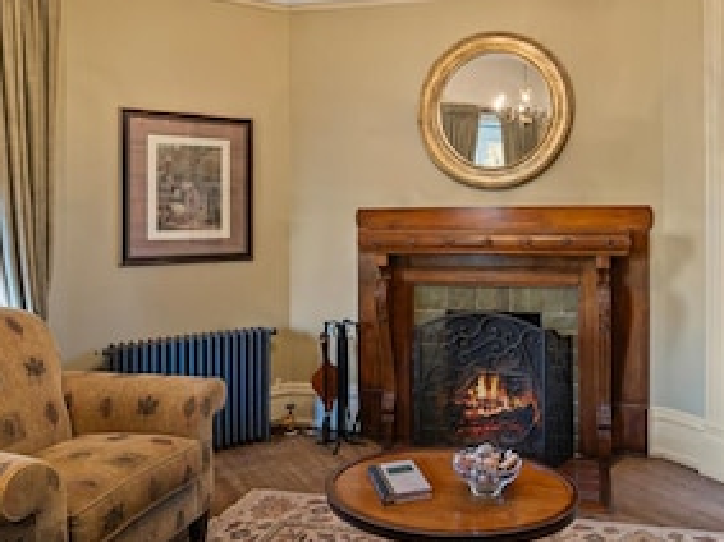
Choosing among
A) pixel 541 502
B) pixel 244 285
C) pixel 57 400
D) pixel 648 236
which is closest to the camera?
pixel 541 502

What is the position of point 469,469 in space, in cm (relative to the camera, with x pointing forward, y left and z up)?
(219, -37, -64)

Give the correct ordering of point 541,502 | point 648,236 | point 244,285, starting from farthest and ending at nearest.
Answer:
point 244,285 → point 648,236 → point 541,502

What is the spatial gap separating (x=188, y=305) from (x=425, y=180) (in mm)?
1551

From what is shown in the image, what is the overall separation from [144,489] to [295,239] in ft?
6.83

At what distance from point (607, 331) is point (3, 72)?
10.1 feet

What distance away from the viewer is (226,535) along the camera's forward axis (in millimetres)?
2897

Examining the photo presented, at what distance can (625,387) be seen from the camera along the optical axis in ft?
11.5

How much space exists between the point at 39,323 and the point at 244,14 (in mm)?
2142

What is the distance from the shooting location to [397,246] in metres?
3.74

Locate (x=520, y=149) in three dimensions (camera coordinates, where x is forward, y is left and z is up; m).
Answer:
(3.64, -0.92, 0.70)

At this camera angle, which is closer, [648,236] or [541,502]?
[541,502]

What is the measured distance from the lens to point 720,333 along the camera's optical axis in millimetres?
3102

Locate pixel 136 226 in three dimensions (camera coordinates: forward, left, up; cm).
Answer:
(382, 119, 26)

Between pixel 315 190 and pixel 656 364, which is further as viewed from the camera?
pixel 315 190

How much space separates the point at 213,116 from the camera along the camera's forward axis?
3969mm

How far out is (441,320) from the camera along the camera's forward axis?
12.6 ft

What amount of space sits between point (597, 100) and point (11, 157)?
287cm

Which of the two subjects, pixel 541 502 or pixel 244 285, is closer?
pixel 541 502

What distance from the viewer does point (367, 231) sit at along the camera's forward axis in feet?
12.6

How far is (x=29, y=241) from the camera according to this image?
3.19 metres

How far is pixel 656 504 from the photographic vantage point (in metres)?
2.93

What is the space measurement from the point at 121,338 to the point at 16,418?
3.87ft
